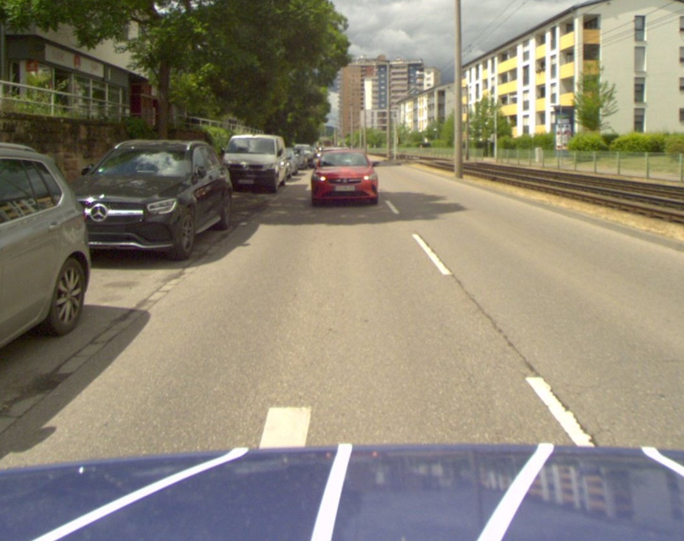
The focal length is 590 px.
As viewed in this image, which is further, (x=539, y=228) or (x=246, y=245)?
(x=539, y=228)

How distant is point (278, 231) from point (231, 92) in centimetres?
889

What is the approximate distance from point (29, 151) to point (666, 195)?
17.1 m

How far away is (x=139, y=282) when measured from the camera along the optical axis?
25.0 feet

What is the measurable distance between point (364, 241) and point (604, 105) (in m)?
40.9

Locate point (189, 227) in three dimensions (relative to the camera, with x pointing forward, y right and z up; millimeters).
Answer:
(8317, -2115, 622)

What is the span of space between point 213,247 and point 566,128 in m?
38.5

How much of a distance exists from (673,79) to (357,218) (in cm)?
4949

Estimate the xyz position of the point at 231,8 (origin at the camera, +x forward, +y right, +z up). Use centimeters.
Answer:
(1052, -211, 492)

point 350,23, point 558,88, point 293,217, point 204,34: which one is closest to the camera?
point 204,34

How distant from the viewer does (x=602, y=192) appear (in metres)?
18.9

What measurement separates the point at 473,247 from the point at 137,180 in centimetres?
564

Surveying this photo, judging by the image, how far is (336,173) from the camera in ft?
47.9

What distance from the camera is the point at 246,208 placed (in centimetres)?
1459

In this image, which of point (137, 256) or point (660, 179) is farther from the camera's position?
point (660, 179)

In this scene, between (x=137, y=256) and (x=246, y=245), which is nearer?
(x=137, y=256)

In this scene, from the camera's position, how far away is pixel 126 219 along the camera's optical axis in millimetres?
7507

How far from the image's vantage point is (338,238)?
10.6 meters

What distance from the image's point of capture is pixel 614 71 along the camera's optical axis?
4969 cm

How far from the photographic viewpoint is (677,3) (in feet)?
159

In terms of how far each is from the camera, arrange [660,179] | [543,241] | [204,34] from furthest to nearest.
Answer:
[660,179] > [204,34] > [543,241]

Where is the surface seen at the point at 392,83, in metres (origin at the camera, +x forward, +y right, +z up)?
(54.79, 4.84, 17.86)

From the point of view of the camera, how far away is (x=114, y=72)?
22.1 metres
